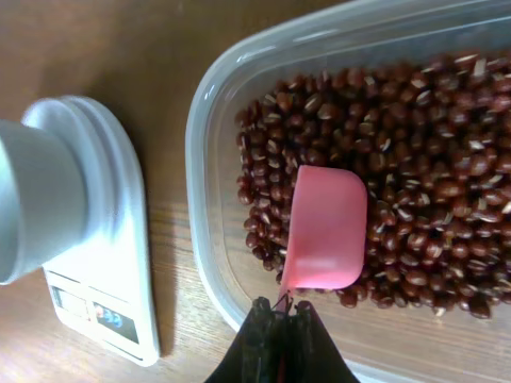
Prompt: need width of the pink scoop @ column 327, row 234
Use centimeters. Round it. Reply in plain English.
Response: In reality, the pink scoop @ column 327, row 234 is 3 cm wide.

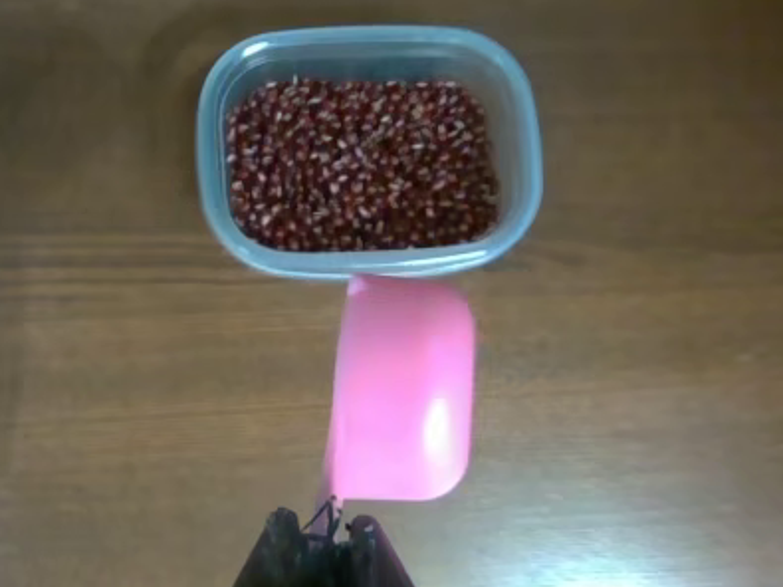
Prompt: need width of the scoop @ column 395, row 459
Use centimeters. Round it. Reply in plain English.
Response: In reality, the scoop @ column 395, row 459 is 2 cm wide.

